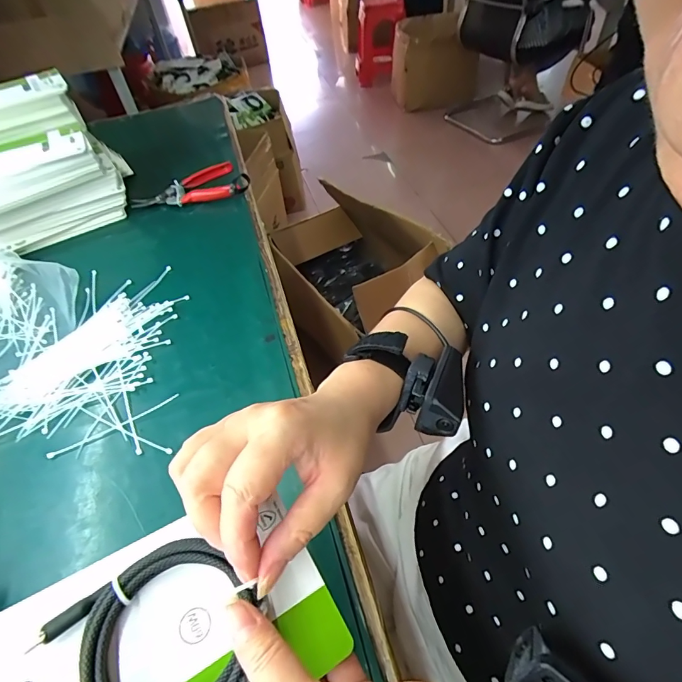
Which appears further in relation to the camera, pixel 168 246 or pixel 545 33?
pixel 545 33

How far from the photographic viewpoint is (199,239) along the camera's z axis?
0.558 m

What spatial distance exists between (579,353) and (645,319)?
0.120 feet

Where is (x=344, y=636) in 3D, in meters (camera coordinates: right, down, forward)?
(0.002, 0.147, 0.202)

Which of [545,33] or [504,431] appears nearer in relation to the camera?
[504,431]

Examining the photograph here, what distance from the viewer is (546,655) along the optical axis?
0.175 meters

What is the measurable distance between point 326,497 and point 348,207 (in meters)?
1.379

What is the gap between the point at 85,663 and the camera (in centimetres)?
17.5

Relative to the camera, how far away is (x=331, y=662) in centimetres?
19.6

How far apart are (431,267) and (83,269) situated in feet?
1.626

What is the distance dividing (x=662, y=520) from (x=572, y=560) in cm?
5.0

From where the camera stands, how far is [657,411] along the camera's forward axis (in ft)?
0.545

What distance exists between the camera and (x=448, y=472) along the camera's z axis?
0.395 m

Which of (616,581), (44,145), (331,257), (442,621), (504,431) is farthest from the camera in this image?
(331,257)

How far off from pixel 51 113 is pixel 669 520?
0.752 metres

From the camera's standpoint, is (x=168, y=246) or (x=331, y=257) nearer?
(x=168, y=246)

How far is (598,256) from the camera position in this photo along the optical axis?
0.686ft

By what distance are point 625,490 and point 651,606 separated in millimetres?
43

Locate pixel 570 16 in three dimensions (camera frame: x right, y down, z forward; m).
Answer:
(1.190, -1.686, 2.109)

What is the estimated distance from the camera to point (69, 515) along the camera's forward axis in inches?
12.62

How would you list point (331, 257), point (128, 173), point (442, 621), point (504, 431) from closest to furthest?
point (504, 431), point (442, 621), point (128, 173), point (331, 257)

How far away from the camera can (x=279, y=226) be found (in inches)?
68.16

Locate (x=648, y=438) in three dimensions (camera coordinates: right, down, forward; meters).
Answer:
(0.127, 0.041, 0.169)
